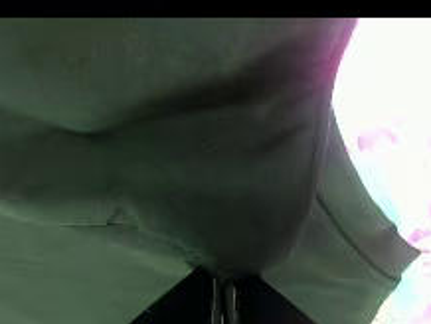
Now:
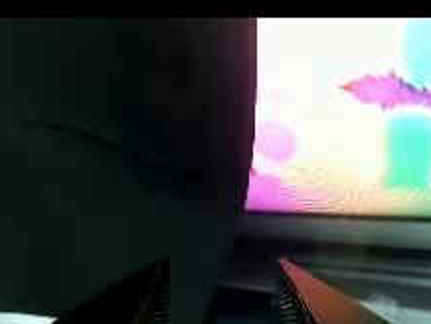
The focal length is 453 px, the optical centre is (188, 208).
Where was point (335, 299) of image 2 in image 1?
on the gripper
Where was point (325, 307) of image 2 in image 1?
on the gripper
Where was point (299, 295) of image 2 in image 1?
on the gripper
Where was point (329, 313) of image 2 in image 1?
on the gripper
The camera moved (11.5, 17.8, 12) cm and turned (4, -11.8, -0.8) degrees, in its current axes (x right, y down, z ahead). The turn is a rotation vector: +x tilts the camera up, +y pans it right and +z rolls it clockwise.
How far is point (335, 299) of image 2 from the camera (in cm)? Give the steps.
Same point in image 1: it moves with the camera, so can't triangulate
Depth by eye ≈ 13.2 cm
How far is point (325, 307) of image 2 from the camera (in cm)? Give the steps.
Same point in image 1: it moves with the camera, so can't triangulate
Depth by eye ≈ 12.8 cm
